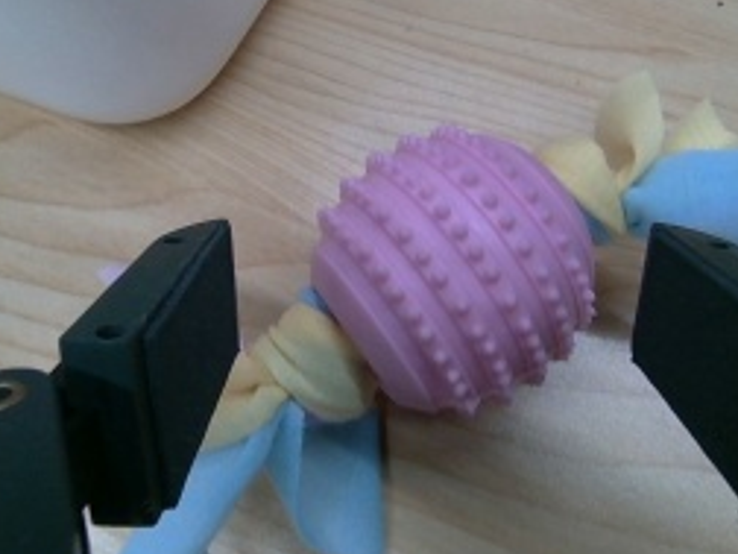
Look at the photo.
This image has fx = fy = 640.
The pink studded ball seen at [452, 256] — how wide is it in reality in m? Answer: about 0.048 metres
